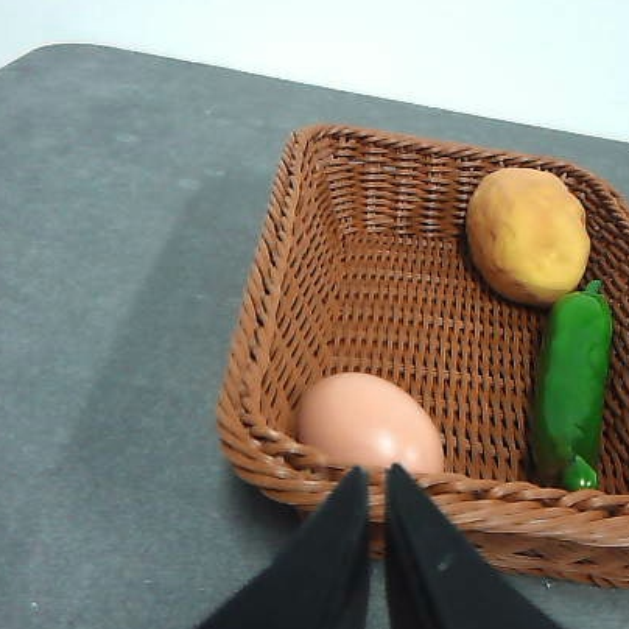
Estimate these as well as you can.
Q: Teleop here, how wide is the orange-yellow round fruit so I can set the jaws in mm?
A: 66 mm
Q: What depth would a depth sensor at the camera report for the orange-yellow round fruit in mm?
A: 367 mm
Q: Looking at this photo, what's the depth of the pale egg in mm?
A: 238 mm
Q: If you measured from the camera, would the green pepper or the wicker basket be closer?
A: the green pepper
